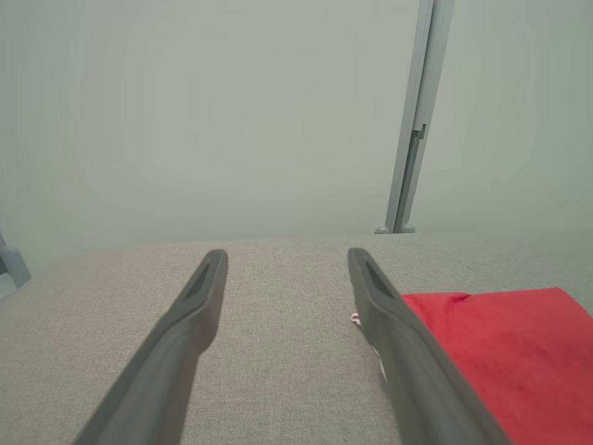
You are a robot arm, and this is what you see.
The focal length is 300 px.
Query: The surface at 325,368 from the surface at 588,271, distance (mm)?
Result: 418 millimetres
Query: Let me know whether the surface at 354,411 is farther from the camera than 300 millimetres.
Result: nope
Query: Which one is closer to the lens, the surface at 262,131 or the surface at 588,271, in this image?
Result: the surface at 588,271
